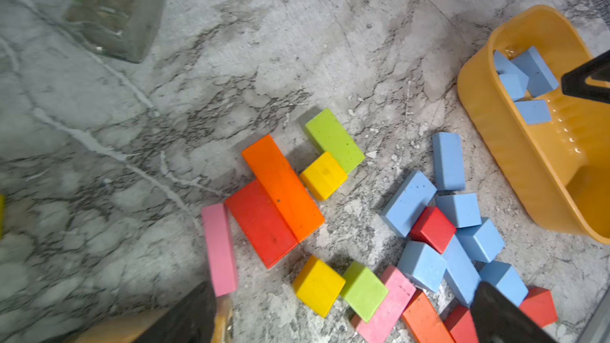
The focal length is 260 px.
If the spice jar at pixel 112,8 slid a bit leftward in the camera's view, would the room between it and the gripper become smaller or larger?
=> Larger.
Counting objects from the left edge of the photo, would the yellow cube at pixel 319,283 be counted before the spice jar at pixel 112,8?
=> No.
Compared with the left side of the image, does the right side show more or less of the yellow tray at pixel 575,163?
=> More.
